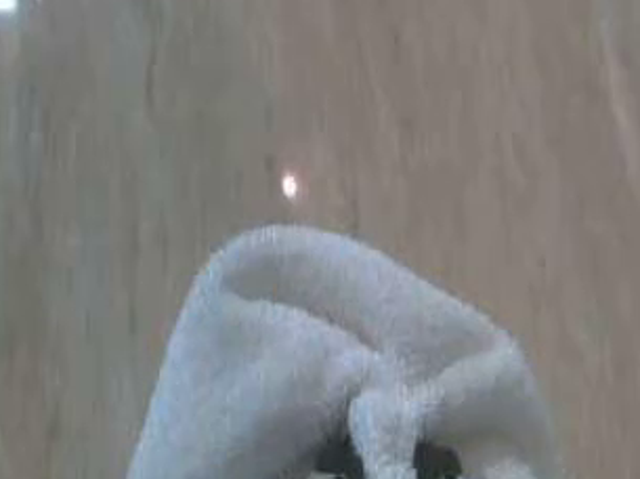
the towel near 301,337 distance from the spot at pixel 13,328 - 6.0 inches
